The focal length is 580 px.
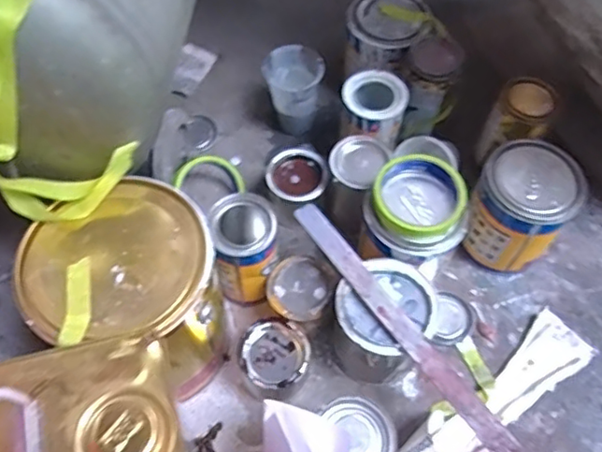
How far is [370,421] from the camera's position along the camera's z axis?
50.0 centimetres

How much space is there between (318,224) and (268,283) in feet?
0.28

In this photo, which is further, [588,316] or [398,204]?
[588,316]

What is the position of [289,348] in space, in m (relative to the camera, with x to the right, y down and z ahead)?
(-0.012, 0.128, 0.607)

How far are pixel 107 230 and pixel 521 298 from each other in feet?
1.59

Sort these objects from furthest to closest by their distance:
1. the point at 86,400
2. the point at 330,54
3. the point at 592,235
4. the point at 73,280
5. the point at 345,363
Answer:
the point at 330,54 → the point at 592,235 → the point at 345,363 → the point at 73,280 → the point at 86,400

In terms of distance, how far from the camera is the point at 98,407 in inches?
15.18

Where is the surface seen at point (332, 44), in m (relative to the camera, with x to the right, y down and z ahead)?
(0.048, -0.277, 0.881)

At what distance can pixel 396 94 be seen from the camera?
2.253 feet

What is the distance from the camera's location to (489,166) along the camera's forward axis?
640mm

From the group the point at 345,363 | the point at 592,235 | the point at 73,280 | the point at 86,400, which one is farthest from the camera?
the point at 592,235

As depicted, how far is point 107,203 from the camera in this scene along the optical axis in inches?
20.20

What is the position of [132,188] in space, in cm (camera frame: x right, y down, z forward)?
(-15.3, -3.4, 52.2)

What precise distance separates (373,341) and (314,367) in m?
0.13

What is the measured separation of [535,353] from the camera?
65.9 centimetres

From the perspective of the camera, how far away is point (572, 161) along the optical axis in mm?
627

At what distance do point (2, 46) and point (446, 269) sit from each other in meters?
0.53

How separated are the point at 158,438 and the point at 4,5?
29.6 centimetres

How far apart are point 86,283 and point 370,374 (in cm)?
32.1

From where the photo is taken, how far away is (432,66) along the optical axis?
2.297 ft

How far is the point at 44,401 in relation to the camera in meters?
0.38

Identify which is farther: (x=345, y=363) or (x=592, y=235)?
(x=592, y=235)

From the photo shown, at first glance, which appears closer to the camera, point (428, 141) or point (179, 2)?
point (179, 2)
